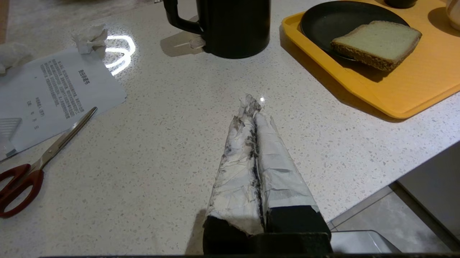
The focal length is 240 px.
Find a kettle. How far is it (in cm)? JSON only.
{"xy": [233, 26], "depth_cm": 40.3}
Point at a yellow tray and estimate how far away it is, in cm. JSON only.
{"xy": [395, 96], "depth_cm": 37.3}
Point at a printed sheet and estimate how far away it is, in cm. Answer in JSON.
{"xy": [57, 93], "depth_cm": 43.9}
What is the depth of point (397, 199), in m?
1.13
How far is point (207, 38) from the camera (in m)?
0.44
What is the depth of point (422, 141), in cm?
31.9
